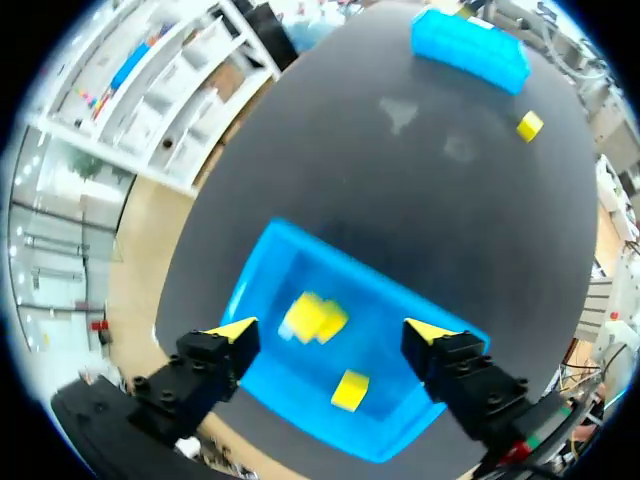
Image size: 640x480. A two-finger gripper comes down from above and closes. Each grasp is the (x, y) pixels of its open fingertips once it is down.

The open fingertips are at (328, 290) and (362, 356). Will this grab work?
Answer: No

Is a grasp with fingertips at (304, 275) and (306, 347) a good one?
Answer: Yes

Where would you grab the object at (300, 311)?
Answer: [[289, 290], [336, 346]]

